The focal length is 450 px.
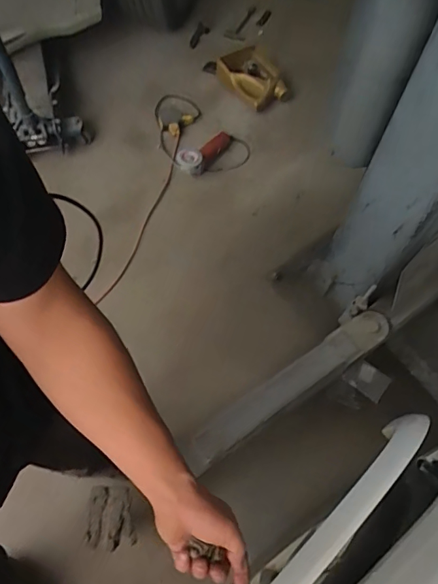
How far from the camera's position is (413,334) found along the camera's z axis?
1.379 metres

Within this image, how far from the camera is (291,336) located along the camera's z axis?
1.566 metres

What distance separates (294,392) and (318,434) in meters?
0.126

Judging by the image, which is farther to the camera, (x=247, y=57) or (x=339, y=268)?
(x=247, y=57)

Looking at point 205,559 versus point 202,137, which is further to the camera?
point 202,137

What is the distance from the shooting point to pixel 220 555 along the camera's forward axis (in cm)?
52.1

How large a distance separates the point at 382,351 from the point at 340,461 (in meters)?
0.385

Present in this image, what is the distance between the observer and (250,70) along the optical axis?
1975 mm

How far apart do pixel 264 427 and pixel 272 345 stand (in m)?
0.399

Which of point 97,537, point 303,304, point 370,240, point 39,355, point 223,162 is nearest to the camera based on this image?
point 39,355

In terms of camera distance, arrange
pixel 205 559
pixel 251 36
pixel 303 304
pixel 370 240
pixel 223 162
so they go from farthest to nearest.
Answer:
1. pixel 251 36
2. pixel 223 162
3. pixel 303 304
4. pixel 370 240
5. pixel 205 559

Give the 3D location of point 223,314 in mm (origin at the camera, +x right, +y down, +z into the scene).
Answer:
(16, 86, 1729)

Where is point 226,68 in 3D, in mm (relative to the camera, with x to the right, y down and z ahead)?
(32, -946, 1928)

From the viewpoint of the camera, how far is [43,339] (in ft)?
1.252

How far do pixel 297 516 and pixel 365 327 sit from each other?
52.3 cm

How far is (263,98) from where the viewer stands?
6.101 ft

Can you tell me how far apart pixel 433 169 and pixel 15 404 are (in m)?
0.848

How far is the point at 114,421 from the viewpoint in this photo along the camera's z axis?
440mm

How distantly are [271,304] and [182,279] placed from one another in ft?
1.299

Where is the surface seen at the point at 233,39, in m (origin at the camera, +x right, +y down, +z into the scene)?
(0.064, -1.152, 2.075)

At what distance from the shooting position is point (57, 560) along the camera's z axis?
4.032ft

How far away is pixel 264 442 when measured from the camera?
1.247 m

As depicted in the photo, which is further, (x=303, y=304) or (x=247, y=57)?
(x=247, y=57)
